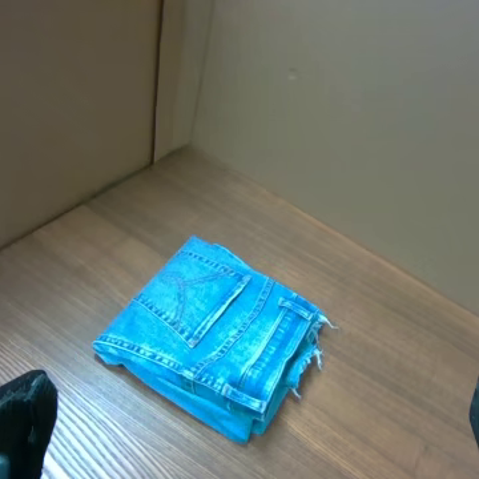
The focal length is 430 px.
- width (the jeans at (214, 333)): 23.8 centimeters
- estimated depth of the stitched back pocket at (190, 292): 58.6 centimeters
